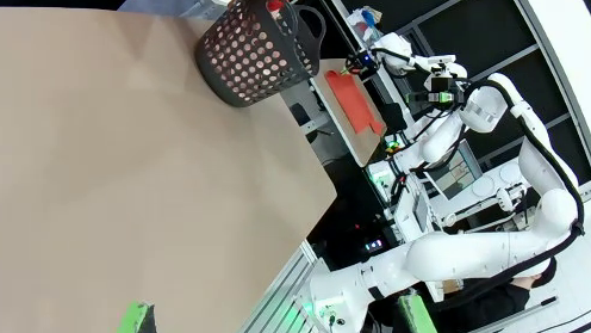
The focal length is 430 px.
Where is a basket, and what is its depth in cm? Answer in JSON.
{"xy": [252, 50], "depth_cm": 83.0}
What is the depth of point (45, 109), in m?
0.511
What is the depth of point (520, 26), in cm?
401.8
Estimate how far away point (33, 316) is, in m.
0.386
